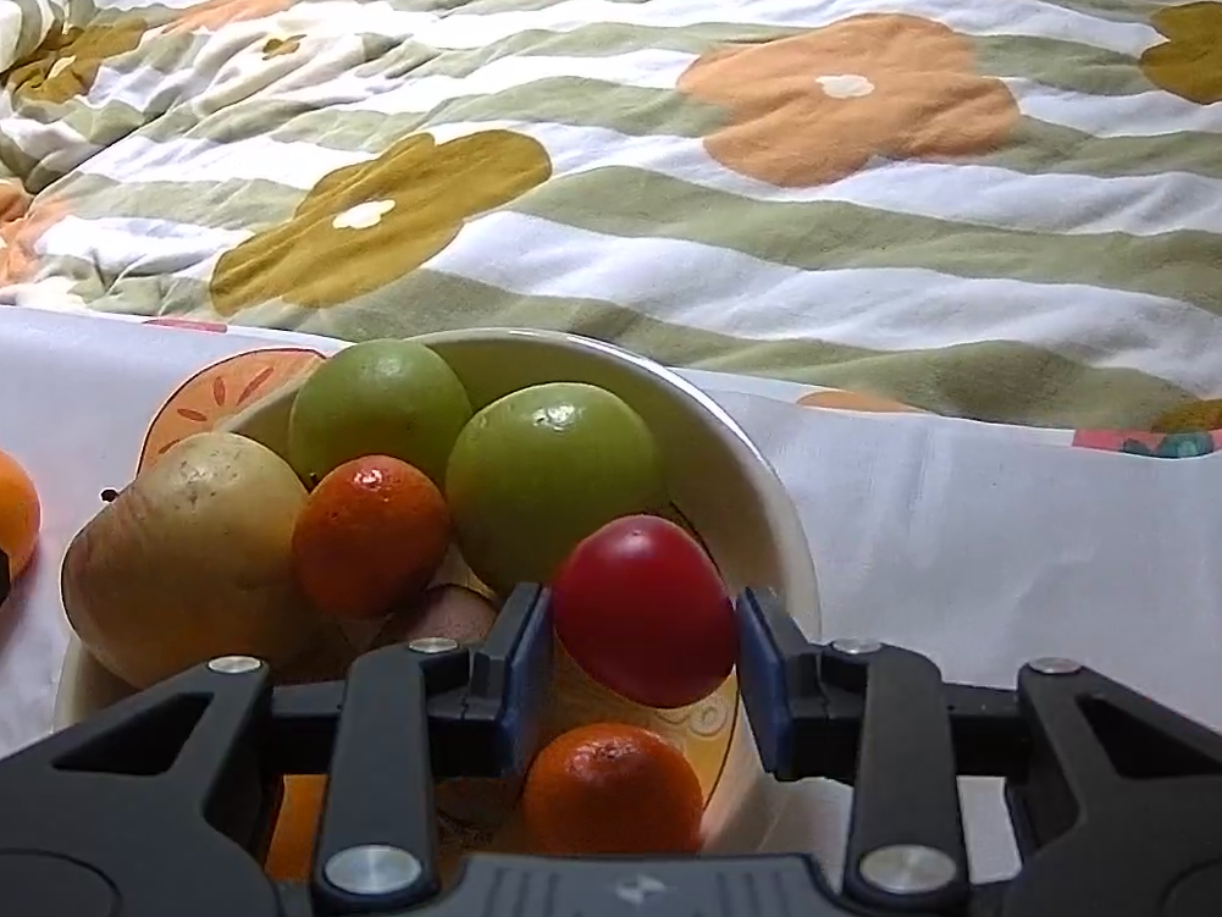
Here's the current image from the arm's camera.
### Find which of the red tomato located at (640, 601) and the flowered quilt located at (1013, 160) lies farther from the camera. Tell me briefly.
The flowered quilt sits farther back.

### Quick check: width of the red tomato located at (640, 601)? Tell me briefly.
It's about 0.031 m across.

